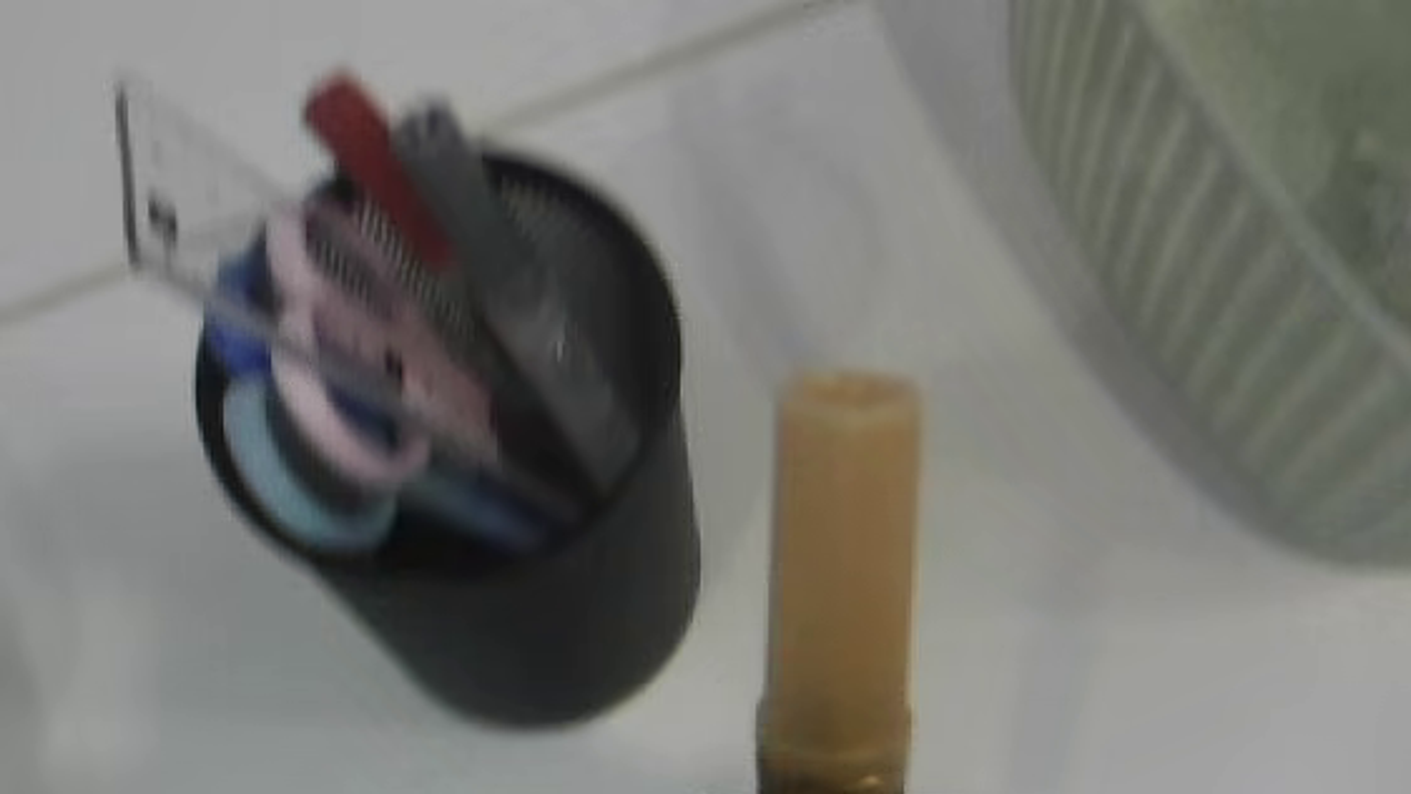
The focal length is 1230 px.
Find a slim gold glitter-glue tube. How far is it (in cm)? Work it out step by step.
Position in the image: (834, 714)
Endpoints: (762, 788), (902, 792)
Apparent size = sqrt((902 - 762)^2 + (792 - 788)^2) = 140 px
Real size ≈ 1.2 cm
Depth = focal length * real size / apparent size = 1230 * 1.2 / 140 = 10.5 cm
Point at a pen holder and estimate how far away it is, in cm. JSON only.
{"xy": [548, 634], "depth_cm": 24.3}
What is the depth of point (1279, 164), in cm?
35.0
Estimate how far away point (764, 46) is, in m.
0.36
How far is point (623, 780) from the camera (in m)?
0.29
